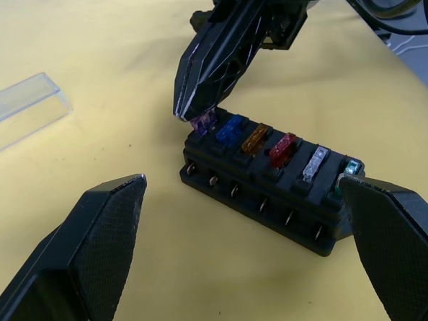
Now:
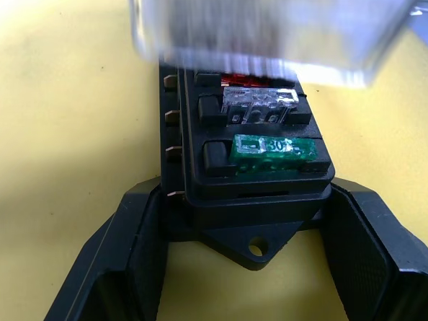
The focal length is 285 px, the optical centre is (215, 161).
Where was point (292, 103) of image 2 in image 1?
moved
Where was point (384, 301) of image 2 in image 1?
on the gripper
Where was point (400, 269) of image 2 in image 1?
on the gripper
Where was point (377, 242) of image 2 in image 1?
on the gripper
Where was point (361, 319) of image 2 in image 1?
on the gripper
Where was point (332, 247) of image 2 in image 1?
on the gripper
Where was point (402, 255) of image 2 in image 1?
on the gripper
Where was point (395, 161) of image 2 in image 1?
out of view
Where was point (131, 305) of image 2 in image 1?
on the gripper
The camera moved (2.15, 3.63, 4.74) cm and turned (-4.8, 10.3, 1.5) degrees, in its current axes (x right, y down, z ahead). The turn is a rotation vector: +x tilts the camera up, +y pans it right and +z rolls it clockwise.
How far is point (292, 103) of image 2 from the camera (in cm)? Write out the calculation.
In image 1: it moved, so can't triangulate
Depth by eye ≈ 7.9 cm
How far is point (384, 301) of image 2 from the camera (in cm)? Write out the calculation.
In image 1: it moves with the camera, so can't triangulate
Depth by eye ≈ 6.0 cm
